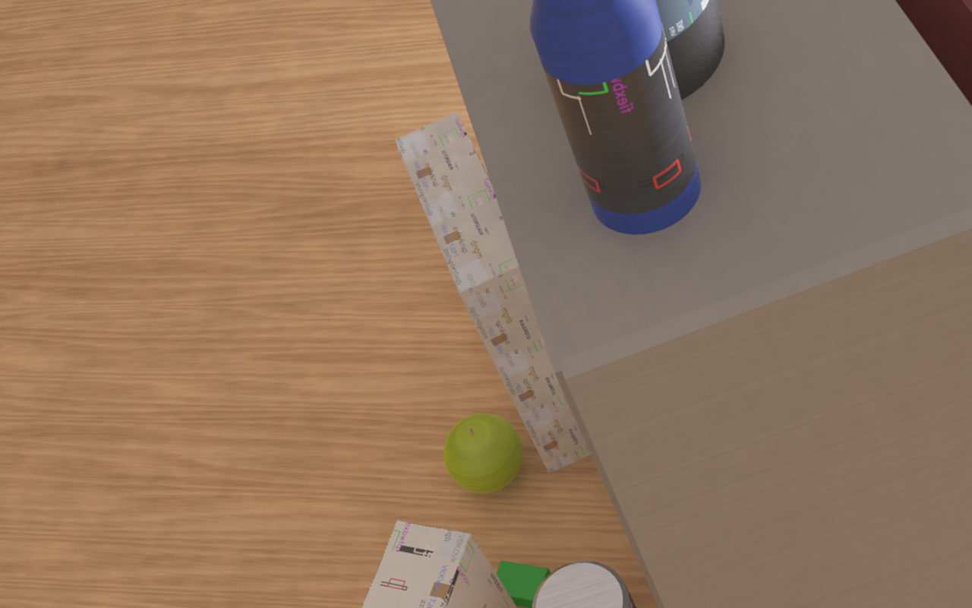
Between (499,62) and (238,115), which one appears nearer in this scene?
(499,62)

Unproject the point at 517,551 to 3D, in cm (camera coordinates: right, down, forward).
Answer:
(2.7, 21.3, 117.9)

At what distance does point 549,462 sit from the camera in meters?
1.21

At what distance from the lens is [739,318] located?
1.971 feet

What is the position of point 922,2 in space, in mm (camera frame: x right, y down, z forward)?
(249, -172, 783)

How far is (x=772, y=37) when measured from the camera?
2.290 feet

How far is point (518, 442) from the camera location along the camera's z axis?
119.8 cm

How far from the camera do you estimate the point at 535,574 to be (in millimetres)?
1140

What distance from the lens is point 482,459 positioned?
3.861ft

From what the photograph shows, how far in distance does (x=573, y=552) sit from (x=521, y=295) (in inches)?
10.00

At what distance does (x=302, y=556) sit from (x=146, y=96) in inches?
29.27

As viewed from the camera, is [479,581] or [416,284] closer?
[479,581]

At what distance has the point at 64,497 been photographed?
53.75 inches

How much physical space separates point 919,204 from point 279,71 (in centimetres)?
118.8

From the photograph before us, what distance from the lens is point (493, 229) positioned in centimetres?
104.6

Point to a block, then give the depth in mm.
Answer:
(522, 581), 1140 mm

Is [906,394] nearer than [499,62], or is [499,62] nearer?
[906,394]

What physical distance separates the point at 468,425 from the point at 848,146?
61.2cm
